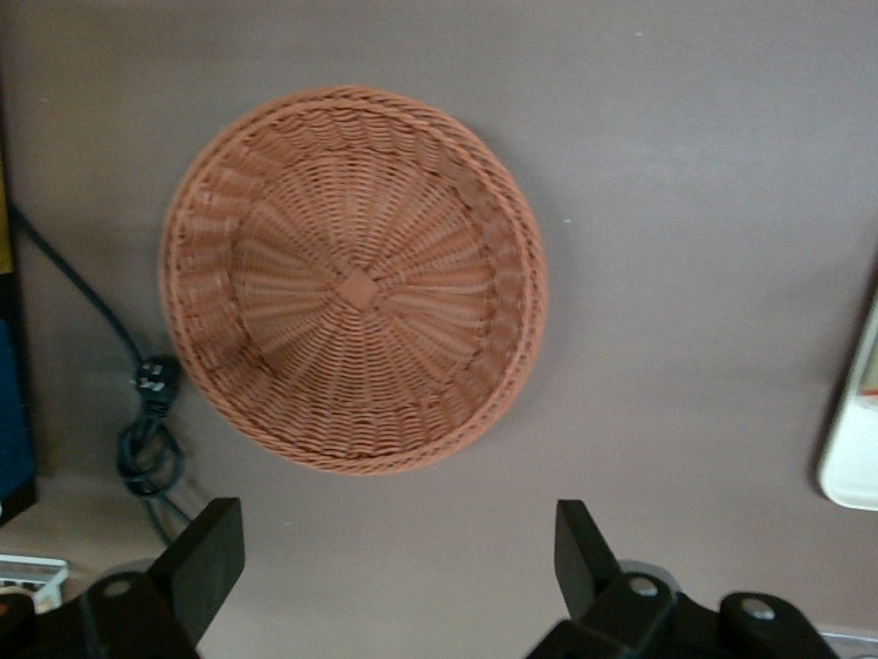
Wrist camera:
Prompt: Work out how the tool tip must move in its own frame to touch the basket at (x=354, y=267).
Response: left 58 mm; up 63 mm; forward 285 mm

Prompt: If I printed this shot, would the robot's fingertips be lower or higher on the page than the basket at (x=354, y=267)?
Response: lower

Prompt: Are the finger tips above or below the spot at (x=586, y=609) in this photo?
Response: above

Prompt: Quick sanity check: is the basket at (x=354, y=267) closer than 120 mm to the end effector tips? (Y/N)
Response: N

